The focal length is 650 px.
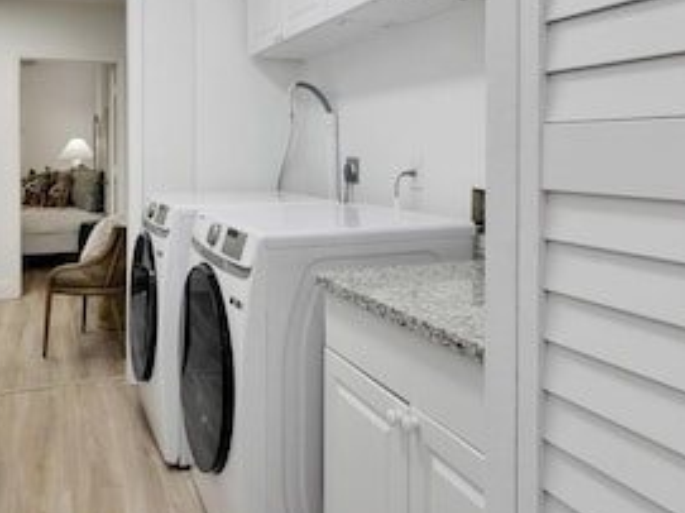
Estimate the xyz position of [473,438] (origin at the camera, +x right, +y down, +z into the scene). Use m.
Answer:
(0.20, 0.28, 1.13)

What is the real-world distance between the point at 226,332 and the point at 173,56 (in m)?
1.76

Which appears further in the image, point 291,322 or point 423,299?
point 291,322

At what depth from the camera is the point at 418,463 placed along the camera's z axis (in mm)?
1288

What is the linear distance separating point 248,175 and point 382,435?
81.0 inches

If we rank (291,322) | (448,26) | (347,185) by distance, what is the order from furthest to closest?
(347,185) > (448,26) > (291,322)

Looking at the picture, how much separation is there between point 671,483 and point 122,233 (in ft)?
10.7

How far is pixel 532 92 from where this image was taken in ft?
2.39

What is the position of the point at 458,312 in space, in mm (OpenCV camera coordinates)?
(201, 89, 1242)

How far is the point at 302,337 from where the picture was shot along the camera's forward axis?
173cm

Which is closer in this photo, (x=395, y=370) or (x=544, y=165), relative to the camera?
(x=544, y=165)

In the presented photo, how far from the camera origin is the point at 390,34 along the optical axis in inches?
96.4

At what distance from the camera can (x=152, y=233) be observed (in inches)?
97.9

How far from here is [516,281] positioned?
31.2 inches

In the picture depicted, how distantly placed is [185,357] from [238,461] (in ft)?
1.77

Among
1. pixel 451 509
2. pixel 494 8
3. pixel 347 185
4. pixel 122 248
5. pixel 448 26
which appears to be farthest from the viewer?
pixel 122 248

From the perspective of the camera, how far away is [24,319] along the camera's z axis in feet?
14.2

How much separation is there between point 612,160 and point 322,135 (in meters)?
2.47

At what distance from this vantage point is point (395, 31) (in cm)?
242

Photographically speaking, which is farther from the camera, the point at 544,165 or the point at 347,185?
the point at 347,185

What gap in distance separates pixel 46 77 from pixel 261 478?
627 centimetres

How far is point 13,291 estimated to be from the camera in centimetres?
491

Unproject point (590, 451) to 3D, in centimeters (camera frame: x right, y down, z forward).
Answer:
(24, 19, 73)
